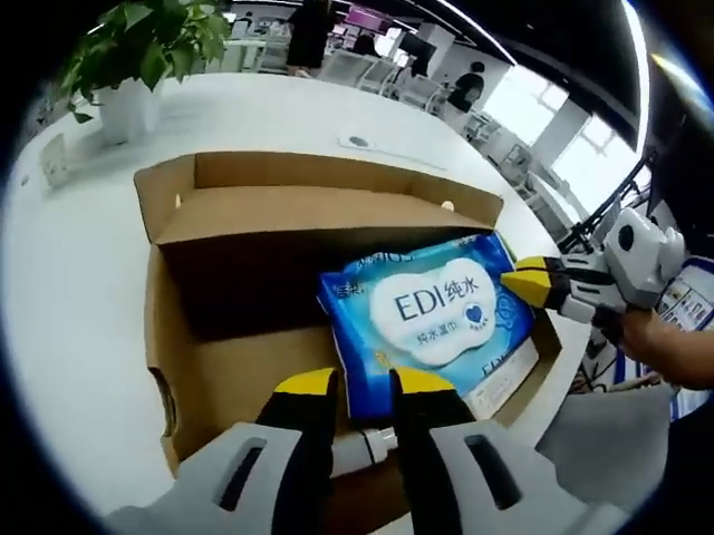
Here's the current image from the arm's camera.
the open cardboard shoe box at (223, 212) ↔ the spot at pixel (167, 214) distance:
0.04 m
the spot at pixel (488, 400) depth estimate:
0.13 m
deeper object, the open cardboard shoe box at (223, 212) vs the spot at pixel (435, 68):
the spot at pixel (435, 68)
